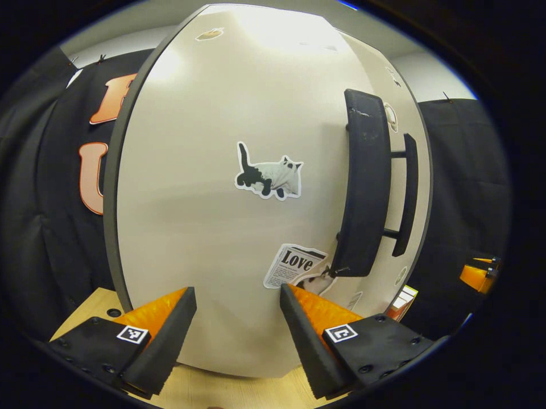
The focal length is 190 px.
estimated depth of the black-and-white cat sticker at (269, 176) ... 152 millimetres.
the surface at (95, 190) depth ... 441 millimetres.
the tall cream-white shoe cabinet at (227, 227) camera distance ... 152 millimetres.
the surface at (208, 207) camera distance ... 149 millimetres.
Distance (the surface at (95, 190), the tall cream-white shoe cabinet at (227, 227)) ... 689 millimetres.
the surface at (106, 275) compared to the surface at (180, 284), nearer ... The surface at (180, 284).
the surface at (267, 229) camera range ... 156 millimetres.
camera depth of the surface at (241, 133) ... 146 millimetres.
